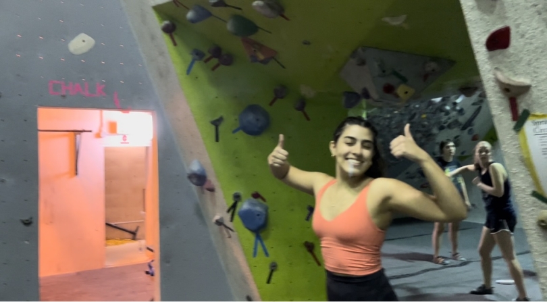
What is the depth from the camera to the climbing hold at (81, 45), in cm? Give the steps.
Edges: (70, 52), (90, 36)
Actual size across the view ≈ 13.6 cm
Size in pixels = √((90 − 70)² + (52 − 36)²) = 26 px
Focal length ≈ 440 px
Distance from the camera = focal length × actual size ÷ size in pixels = 440 × 13.6 ÷ 26 = 230.2 cm
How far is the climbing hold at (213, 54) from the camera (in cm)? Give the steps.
Edges: (214, 45), (207, 62)
Actual size across the view ≈ 10.4 cm
Size in pixels = √((214 − 207)² + (62 − 45)²) = 18 px
Distance from the camera = focal length × actual size ÷ size in pixels = 440 × 10.4 ÷ 18 = 254.2 cm
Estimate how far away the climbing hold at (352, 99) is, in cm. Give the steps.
Edges: (342, 98), (361, 98)
Actual size across the view ≈ 10.7 cm
Size in pixels = 361 − 342 = 19 px
Distance from the camera = focal length × actual size ÷ size in pixels = 440 × 10.7 ÷ 19 = 247.8 cm
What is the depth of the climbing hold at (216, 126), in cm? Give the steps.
Edges: (221, 115), (215, 142)
Actual size across the view ≈ 15.1 cm
Size in pixels = √((221 − 215)² + (142 − 115)²) = 28 px
Distance from the camera = focal length × actual size ÷ size in pixels = 440 × 15.1 ÷ 28 = 237.3 cm
